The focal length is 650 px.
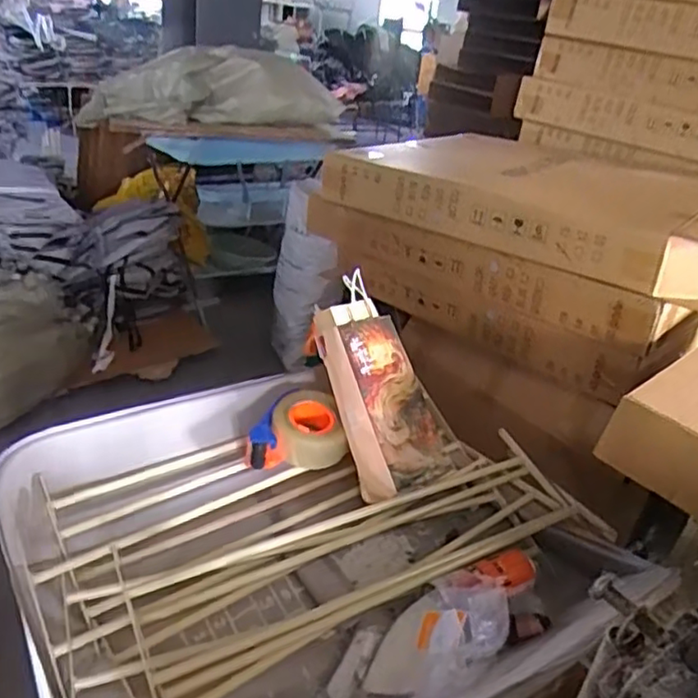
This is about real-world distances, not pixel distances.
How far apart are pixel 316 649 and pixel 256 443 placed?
0.322 meters

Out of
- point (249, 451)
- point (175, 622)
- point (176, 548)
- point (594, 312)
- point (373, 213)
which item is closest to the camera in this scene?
point (175, 622)

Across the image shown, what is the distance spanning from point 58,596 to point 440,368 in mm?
1047

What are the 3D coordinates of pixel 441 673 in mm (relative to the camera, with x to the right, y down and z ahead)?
(110, 386, 772)

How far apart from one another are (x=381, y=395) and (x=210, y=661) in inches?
17.95

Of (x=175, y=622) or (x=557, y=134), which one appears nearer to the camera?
(x=175, y=622)

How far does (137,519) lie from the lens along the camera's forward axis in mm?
996

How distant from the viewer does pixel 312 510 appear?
109.3 cm

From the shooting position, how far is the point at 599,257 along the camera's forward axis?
47.64 inches

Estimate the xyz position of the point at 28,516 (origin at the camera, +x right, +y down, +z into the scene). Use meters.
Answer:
(-0.465, 0.242, 0.943)

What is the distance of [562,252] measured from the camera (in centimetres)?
124.8

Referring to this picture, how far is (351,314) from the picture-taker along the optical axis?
3.543 ft

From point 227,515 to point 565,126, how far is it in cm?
164.0

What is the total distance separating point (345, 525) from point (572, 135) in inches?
60.94

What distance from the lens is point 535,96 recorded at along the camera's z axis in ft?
6.878

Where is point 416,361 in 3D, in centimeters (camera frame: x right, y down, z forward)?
(17.9, 3.4, 171.6)

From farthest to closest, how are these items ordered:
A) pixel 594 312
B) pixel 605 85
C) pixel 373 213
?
1. pixel 605 85
2. pixel 373 213
3. pixel 594 312

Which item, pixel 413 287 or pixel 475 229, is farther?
pixel 413 287

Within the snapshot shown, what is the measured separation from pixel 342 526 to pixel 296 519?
101 mm

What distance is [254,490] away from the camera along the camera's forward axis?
105.8 cm

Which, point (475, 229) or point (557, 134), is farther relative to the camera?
point (557, 134)

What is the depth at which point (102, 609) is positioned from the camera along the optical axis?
2.855ft

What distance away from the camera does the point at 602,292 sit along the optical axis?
1.242 m
